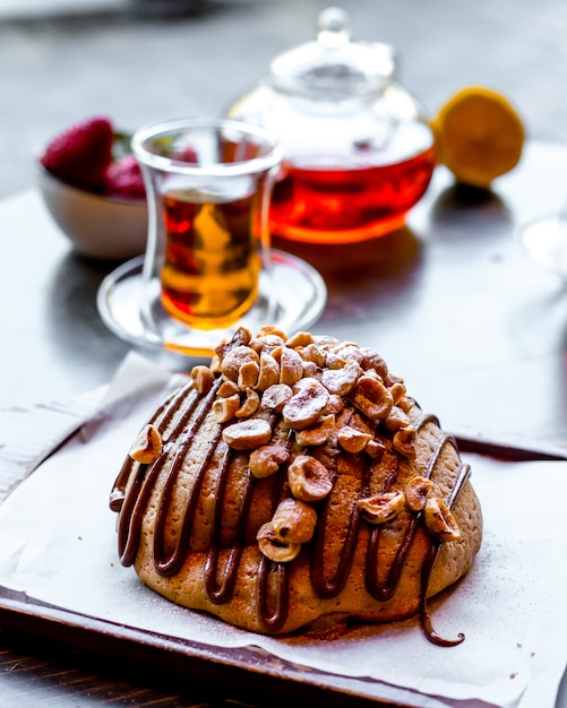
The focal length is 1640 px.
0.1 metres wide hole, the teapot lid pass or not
yes
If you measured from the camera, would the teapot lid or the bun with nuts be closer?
the bun with nuts
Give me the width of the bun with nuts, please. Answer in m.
0.139 metres
